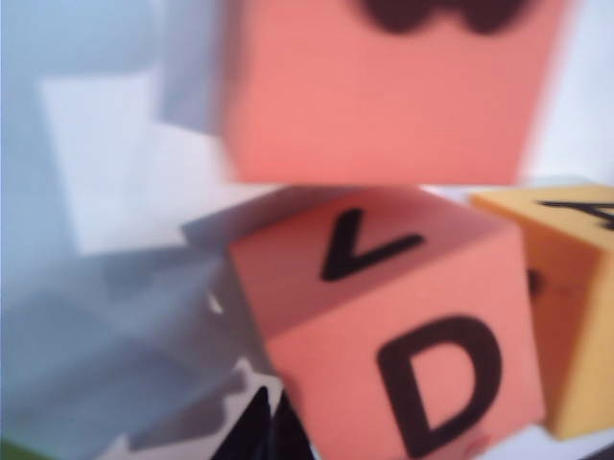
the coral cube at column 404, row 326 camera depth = 0.075 m.
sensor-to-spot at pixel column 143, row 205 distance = 0.110 m.
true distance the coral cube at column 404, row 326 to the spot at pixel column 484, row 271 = 0.017 m.
